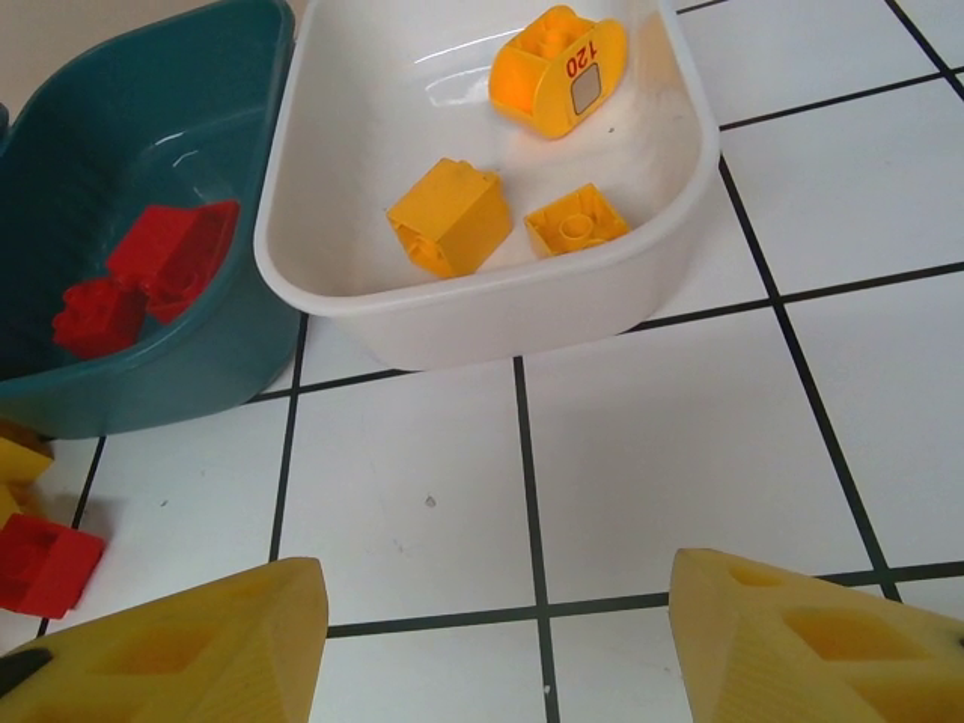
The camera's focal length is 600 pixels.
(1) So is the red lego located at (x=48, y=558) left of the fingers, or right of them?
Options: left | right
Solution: left
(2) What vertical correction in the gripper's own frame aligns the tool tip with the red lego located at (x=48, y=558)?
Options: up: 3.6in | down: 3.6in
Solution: down: 3.6in
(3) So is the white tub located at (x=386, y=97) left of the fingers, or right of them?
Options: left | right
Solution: left
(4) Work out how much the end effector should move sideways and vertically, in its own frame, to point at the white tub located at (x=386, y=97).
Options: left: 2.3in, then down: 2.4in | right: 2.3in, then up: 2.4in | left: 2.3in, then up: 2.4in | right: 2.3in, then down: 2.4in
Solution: left: 2.3in, then up: 2.4in
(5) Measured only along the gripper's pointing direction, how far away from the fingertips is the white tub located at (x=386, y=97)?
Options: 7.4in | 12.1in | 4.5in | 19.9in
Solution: 12.1in
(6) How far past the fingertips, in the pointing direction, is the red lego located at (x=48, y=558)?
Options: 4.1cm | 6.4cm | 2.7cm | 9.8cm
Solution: 9.8cm
